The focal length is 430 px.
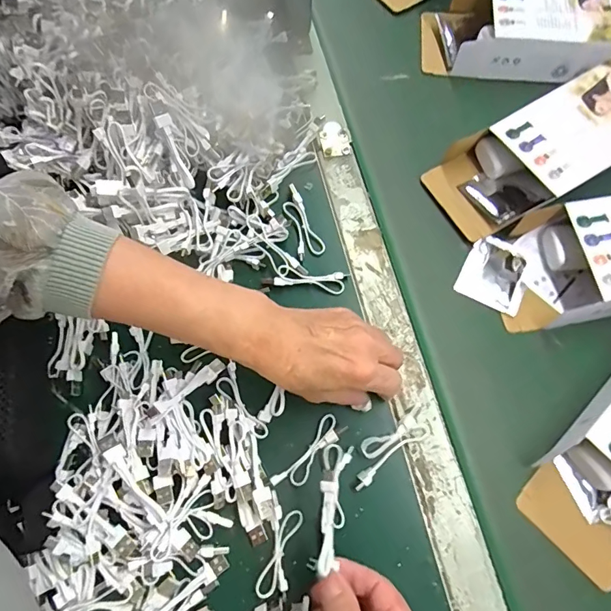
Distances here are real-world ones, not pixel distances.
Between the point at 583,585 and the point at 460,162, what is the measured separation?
15.80 inches

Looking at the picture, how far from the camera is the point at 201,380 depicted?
1.212 ft

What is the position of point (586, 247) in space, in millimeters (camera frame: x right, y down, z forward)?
(252, -52, 386)

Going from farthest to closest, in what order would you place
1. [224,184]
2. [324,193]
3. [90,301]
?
[324,193] > [224,184] > [90,301]

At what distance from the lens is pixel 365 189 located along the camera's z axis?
0.458 m

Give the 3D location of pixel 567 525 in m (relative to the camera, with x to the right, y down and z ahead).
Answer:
(0.218, 0.183, 0.359)

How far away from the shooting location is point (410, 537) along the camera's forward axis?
351 millimetres

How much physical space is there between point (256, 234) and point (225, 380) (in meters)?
0.141

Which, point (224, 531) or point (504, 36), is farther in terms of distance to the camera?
point (504, 36)

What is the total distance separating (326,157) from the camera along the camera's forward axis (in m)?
0.465

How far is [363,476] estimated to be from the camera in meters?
0.354

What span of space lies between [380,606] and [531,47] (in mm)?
552

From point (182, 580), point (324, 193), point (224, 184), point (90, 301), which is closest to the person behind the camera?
point (90, 301)

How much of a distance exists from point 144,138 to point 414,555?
432 millimetres

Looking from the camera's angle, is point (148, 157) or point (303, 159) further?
point (303, 159)

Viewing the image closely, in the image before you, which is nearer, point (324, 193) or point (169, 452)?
point (169, 452)

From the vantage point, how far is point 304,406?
376 mm

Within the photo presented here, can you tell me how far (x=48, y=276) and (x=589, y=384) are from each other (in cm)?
44.9

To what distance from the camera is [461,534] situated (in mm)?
352

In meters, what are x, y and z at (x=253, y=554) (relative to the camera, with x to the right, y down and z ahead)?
(-0.042, 0.200, 0.346)

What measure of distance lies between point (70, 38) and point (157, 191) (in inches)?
6.25

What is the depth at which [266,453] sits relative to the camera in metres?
0.367

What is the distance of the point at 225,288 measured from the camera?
308mm
